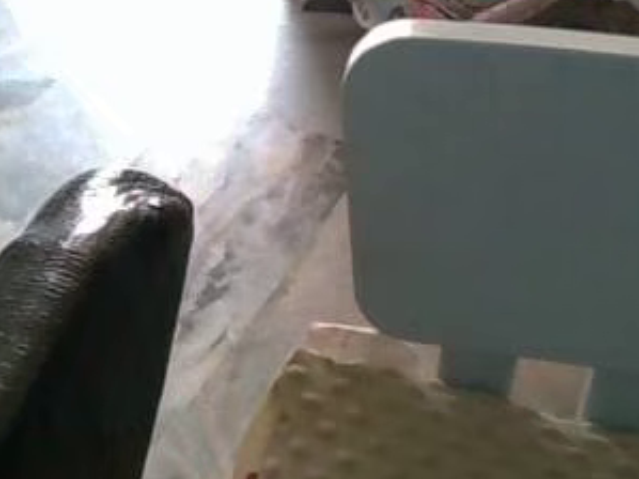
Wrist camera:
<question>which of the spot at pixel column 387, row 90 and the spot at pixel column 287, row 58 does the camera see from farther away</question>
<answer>The spot at pixel column 287, row 58</answer>
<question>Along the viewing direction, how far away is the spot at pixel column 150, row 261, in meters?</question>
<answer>0.089 meters</answer>
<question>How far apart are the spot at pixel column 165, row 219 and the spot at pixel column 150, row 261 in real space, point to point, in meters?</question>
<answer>0.006 meters</answer>
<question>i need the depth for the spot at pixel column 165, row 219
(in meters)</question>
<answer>0.094 meters</answer>
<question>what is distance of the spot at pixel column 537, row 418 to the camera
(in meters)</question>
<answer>0.499 meters</answer>
